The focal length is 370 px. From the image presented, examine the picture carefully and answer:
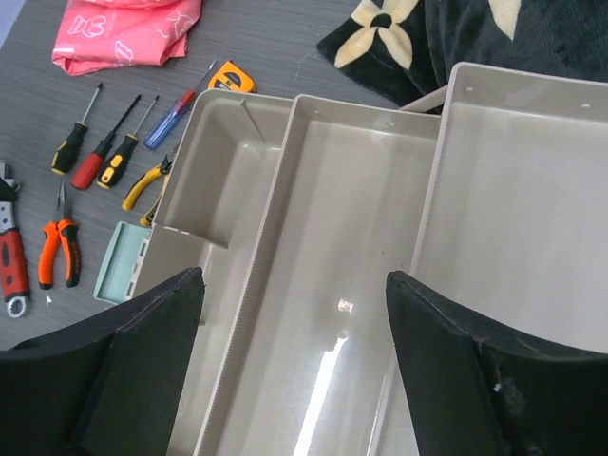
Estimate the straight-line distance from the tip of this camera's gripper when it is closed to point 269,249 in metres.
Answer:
0.18

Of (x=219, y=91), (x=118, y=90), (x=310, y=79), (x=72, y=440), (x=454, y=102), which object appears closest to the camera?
(x=72, y=440)

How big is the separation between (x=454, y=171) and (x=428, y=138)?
79 mm

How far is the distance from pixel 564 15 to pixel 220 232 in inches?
16.08

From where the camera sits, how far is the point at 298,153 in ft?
1.13

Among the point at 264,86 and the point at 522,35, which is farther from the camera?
the point at 264,86

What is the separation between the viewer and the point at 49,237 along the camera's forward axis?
1.729ft

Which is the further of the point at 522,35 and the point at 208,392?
the point at 208,392

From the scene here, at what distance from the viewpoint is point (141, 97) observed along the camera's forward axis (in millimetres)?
566

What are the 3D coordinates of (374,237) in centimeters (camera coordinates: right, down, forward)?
(6.5, 0.5, 32.2)

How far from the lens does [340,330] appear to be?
1.029 ft

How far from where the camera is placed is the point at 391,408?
0.768ft

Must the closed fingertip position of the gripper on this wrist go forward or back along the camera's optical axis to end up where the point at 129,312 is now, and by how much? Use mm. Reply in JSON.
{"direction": "back", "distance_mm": 52}

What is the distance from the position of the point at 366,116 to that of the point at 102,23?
1.601 feet

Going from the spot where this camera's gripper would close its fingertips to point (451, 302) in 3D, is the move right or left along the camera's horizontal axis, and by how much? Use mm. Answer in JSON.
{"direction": "right", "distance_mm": 46}

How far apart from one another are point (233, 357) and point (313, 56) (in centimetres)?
41.4

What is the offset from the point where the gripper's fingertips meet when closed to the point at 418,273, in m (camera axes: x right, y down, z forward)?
(0.082, 0.009, 0.100)

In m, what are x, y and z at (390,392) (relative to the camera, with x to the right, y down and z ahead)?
(0.058, 0.102, 0.236)

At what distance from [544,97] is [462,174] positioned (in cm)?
6.6

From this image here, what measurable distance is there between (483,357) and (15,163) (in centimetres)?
72.9

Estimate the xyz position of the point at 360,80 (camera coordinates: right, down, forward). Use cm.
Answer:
(8.2, -20.2, 49.4)

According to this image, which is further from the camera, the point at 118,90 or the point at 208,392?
the point at 118,90

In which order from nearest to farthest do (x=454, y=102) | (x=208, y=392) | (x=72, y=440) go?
(x=72, y=440) → (x=454, y=102) → (x=208, y=392)

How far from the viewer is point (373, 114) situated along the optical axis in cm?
31.5

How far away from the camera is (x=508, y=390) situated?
6.3 centimetres

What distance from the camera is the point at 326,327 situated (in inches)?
12.46

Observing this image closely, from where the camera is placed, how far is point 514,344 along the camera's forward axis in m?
0.07
